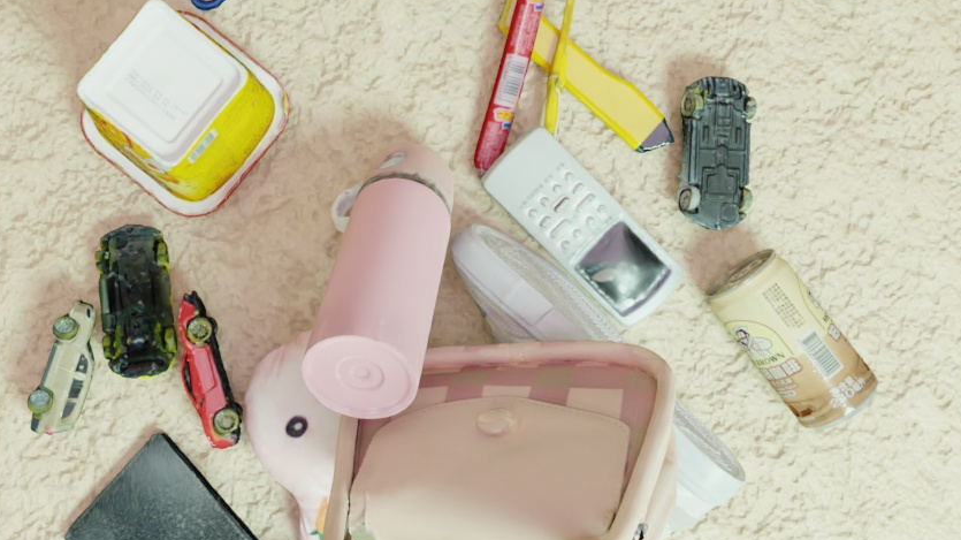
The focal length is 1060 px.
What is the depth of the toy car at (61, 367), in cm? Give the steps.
Edge pixels: (90, 303), (45, 434)
Actual span ~ 9.2 cm
Apparent span = sqrt((90 - 45)**2 + (434 - 303)**2) = 139 px
Distance = focal length * actual span / apparent span = 1060 * 9.2 / 139 = 70.2 cm
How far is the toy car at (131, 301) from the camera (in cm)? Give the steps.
Edge pixels: (131, 225), (142, 378)
Actual span ~ 10.3 cm
Apparent span = sqrt((142 - 131)**2 + (378 - 225)**2) = 153 px
Distance = focal length * actual span / apparent span = 1060 * 10.3 / 153 = 71.4 cm
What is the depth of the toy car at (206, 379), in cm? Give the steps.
Edge pixels: (183, 296), (228, 447)
Actual span ~ 10.4 cm
Apparent span = sqrt((228 - 183)**2 + (447 - 296)**2) = 158 px
Distance = focal length * actual span / apparent span = 1060 * 10.4 / 158 = 69.8 cm
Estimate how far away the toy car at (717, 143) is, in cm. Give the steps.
Edge pixels: (720, 76), (713, 230)
Actual span ~ 10.6 cm
Apparent span = sqrt((720 - 713)**2 + (230 - 76)**2) = 154 px
Distance = focal length * actual span / apparent span = 1060 * 10.6 / 154 = 73.0 cm
